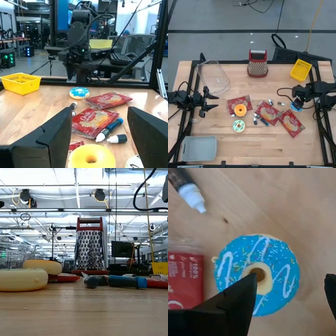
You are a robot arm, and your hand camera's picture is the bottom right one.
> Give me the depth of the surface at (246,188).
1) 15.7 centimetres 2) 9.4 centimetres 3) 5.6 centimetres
1) 15.7 centimetres
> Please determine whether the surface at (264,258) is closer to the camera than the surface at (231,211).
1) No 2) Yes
2) Yes
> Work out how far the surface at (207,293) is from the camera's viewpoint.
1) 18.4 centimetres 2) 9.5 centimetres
1) 18.4 centimetres
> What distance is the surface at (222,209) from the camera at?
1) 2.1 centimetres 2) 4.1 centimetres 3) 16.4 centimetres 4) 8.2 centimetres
3) 16.4 centimetres
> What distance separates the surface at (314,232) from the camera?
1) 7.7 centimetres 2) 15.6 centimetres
2) 15.6 centimetres
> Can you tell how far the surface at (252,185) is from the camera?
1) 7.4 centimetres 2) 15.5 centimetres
2) 15.5 centimetres
